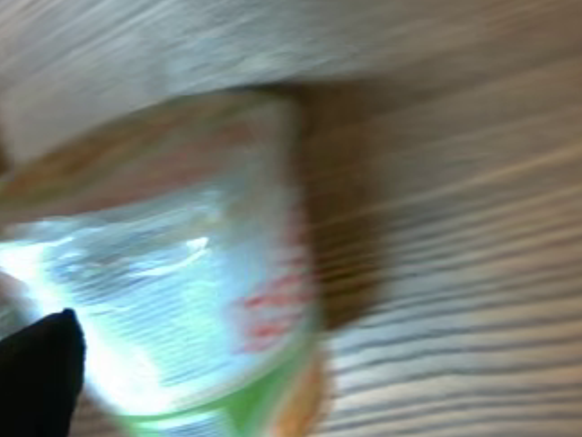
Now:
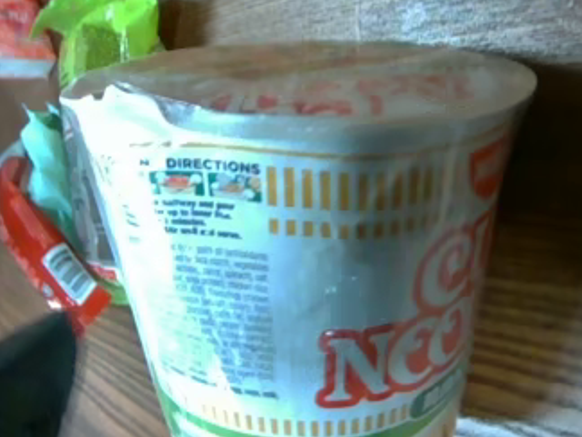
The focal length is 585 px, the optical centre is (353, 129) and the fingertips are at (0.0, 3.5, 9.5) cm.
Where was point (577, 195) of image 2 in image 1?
[337, 150]
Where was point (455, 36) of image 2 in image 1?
[214, 74]
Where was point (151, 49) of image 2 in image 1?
out of view
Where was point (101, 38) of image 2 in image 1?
out of view
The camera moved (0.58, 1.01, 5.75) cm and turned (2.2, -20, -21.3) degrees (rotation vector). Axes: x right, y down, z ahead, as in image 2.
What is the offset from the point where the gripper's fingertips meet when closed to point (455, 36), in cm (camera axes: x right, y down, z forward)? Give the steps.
Same point in image 1: (214, 74)
Lens distortion: small
With the camera's turn undone = (214, 74) rotated by (-2.2, 20, 21.3) degrees = (441, 89)
Parallax in y = 89 - 36 = 53 px
Pixels from centre = 89 - 129 = -40 px
Depth = (focal length * move down - pixels from centre * move ahead) / parallax = (585 * 1.01 - (-40) * 5.75) / 53 = (590.85 - (-230)) / 53 = 820.85 / 53 = 15.5 cm
Right of the camera = (x - centre x) * depth / focal length = (455 - 353) * 15.5 / 585 = 2.7 cm
Down from the camera = (y - centre y) * depth / focal length = (36 - 129) * 15.5 / 585 = -2.5 cm
Offset = (right, down, depth) - fingertips = (2.7, -2.5, 15.5) - (0.0, 3.5, 9.5) = (2.7, -6.0, 6.0) cm
Would closing now pinch that exact spot? no
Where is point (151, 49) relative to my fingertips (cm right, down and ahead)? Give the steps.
Same point in image 1: out of view, so can't triangulate
Depth by eye: about 25.0 cm
Right of the camera = (x - centre x) * depth / focal length = (151 - 353) * 25.0 / 585 = -8.6 cm
Down from the camera = (y - centre y) * depth / focal length = (49 - 129) * 25.0 / 585 = -3.4 cm
Offset = (right, down, depth) - fingertips = (-8.6, -3.4, 25.0) - (0.0, 3.5, 9.5) = (-8.6, -6.9, 15.5) cm
Would closing now pinch that exact spot? no
